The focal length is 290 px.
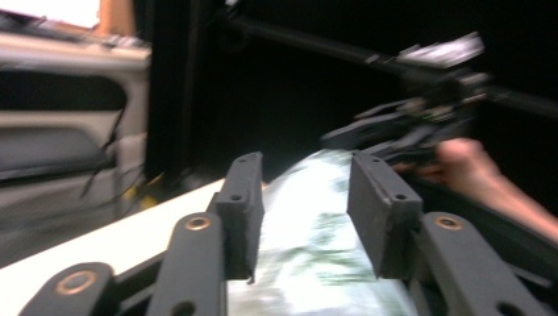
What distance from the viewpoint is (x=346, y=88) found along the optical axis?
121.4 cm

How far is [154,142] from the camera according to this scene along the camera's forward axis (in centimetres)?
147.3

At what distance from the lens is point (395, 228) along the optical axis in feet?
0.255

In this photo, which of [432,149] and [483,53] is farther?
[483,53]

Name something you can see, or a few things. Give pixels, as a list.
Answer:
- bag [309, 262]

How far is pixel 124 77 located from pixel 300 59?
95.7 centimetres

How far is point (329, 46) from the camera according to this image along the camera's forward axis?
1.195m

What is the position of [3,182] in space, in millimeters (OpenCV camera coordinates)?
(-868, 76, 891)

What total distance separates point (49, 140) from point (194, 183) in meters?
0.759

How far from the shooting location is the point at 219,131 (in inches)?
62.61

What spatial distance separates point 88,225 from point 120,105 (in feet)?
2.123

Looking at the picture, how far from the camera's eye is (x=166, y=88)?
1383 mm

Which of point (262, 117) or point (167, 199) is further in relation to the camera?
point (167, 199)

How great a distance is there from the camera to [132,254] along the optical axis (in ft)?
1.451

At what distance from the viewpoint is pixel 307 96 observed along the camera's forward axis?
1309mm

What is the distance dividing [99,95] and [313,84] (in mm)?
840

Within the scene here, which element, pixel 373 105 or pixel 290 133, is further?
pixel 290 133

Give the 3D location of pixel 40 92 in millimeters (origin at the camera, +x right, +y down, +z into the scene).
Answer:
(-724, -197, 856)
